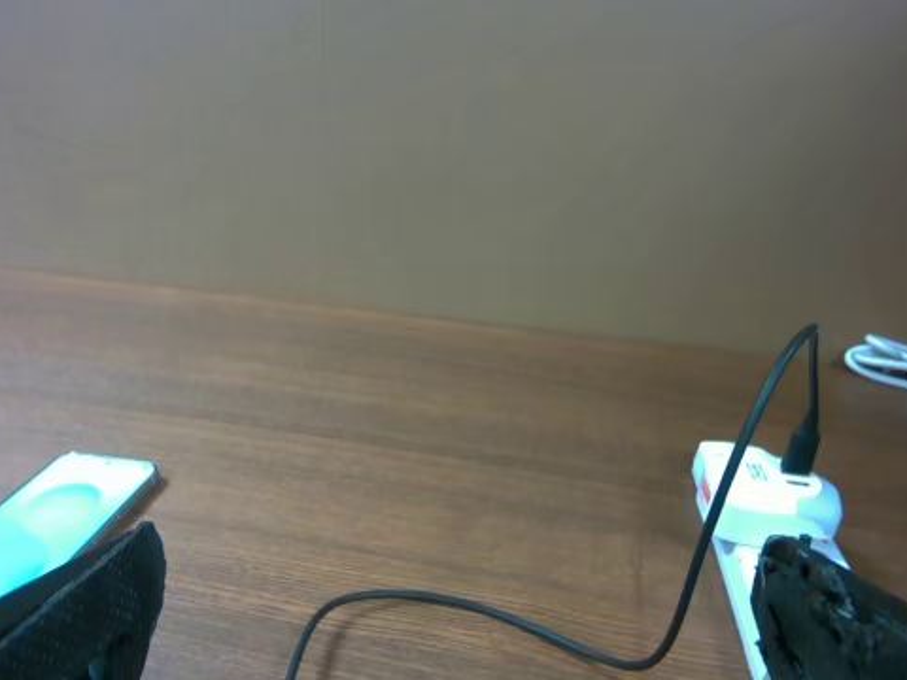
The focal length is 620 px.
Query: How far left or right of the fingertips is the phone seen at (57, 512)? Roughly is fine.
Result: left 23 centimeters
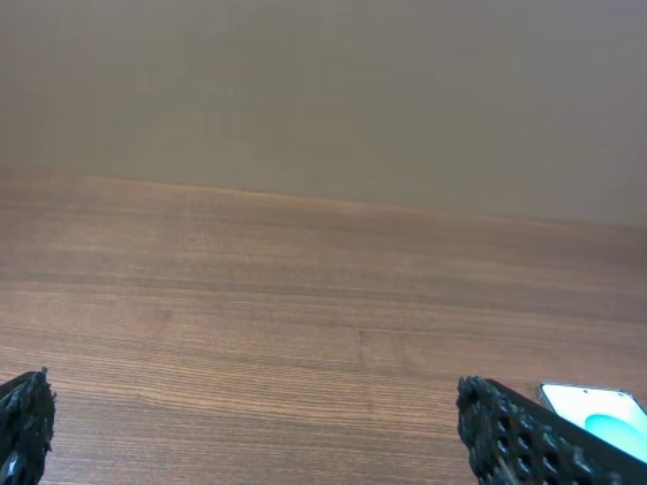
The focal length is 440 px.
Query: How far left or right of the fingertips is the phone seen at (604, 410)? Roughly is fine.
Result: right 25 centimeters
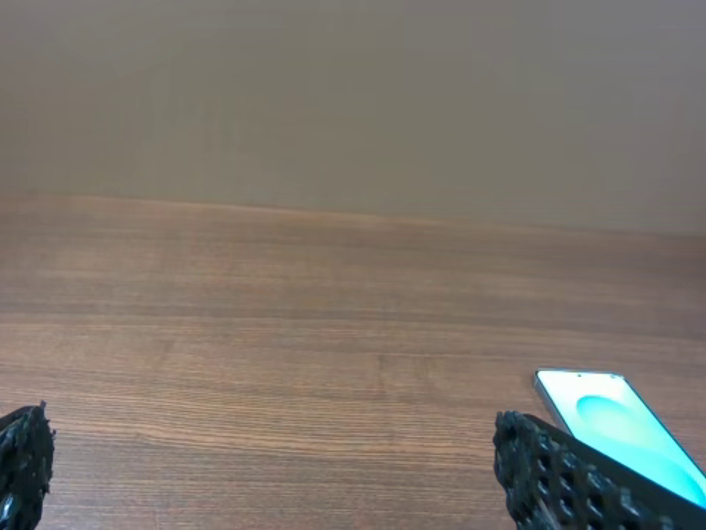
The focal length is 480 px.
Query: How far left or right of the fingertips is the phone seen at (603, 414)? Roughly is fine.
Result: right 22 centimeters
